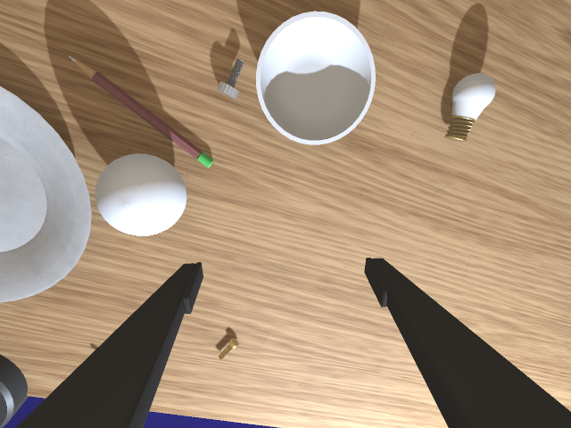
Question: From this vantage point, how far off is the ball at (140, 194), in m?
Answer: 0.173

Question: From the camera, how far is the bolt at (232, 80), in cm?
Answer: 20.1

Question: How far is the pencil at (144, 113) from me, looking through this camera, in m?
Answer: 0.203

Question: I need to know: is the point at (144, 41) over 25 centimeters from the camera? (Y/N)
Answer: N

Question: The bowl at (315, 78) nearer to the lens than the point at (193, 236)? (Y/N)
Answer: Y

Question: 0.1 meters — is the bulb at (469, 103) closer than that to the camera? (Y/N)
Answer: N

